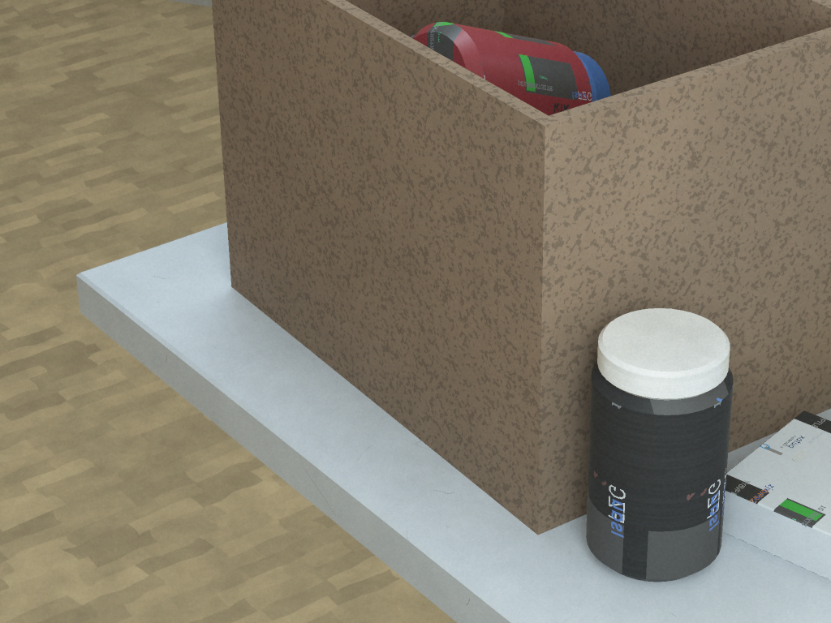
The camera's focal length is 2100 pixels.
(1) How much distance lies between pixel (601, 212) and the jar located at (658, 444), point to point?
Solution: 10.8 cm
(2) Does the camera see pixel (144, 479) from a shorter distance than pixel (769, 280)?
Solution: no
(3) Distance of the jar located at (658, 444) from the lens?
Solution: 94.4 cm
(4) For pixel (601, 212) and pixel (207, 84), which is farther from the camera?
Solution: pixel (207, 84)
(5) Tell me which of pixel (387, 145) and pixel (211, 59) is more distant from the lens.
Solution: pixel (211, 59)
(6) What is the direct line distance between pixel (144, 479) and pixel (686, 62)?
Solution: 165.4 cm
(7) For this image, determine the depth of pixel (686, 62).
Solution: 112.8 cm
